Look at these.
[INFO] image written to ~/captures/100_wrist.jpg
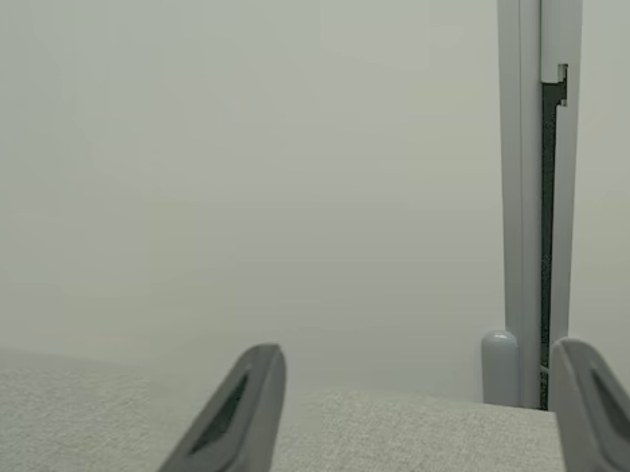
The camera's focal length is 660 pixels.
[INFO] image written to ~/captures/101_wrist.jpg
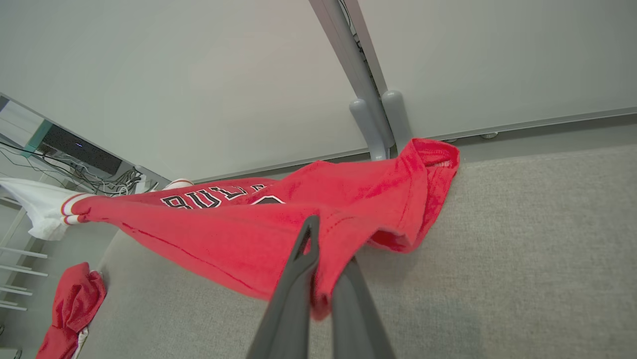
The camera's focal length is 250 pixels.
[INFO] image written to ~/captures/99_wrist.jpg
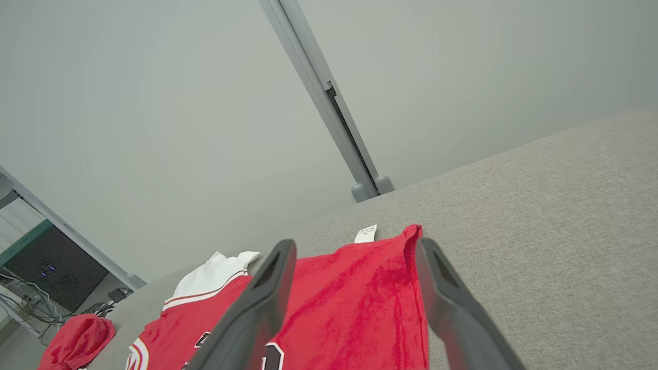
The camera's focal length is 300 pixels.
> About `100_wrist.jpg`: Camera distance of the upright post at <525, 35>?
roughly 551 mm
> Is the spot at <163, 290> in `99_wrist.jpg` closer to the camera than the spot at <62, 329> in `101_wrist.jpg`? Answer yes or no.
no
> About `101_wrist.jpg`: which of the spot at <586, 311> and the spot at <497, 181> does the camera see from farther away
the spot at <497, 181>
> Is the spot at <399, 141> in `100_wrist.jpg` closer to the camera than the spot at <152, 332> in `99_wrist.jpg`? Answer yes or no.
no
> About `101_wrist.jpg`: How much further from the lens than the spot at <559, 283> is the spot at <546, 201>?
roughly 31 mm
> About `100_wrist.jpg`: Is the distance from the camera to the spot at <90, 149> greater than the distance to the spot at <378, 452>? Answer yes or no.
yes
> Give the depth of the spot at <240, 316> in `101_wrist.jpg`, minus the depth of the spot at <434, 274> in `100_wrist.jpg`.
-416 mm
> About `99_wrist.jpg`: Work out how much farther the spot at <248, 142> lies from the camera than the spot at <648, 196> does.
roughly 561 mm
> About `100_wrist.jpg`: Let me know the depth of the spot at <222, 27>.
roughly 670 mm
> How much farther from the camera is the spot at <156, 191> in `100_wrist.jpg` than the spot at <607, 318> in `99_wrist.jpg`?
617 mm
